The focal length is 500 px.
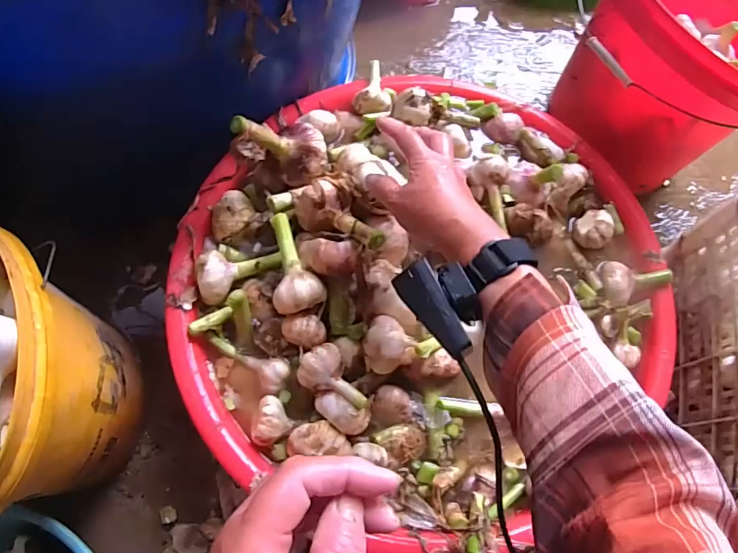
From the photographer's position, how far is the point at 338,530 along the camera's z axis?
19.7cm

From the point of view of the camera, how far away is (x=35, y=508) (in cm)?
56.3

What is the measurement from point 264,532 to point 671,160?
0.811 metres

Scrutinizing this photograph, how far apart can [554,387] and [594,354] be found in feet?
0.103

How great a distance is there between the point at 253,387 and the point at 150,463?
0.845 ft

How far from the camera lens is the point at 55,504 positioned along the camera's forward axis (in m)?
0.573

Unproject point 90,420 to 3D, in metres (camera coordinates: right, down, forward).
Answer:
(-0.306, 0.146, 0.469)

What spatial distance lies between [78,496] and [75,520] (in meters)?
0.037

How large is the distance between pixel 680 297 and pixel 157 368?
78.2 centimetres

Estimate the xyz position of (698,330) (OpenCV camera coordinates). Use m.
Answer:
(0.455, 0.061, 0.585)

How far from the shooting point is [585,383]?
25.9 cm

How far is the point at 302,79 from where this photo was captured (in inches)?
24.49

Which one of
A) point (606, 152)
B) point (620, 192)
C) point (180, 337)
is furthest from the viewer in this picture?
point (606, 152)

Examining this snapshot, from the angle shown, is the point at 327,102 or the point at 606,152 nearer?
the point at 327,102

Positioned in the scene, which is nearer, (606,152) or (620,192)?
(620,192)

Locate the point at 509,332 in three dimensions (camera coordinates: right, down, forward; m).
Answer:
(0.088, 0.034, 0.304)

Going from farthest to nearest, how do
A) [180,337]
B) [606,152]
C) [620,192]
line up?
[606,152] > [620,192] > [180,337]

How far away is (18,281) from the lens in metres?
0.367

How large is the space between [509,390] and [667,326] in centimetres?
36.6

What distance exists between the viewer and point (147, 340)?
2.327 ft

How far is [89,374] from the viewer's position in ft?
1.555

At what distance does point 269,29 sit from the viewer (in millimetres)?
475

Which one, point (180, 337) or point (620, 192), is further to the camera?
point (620, 192)
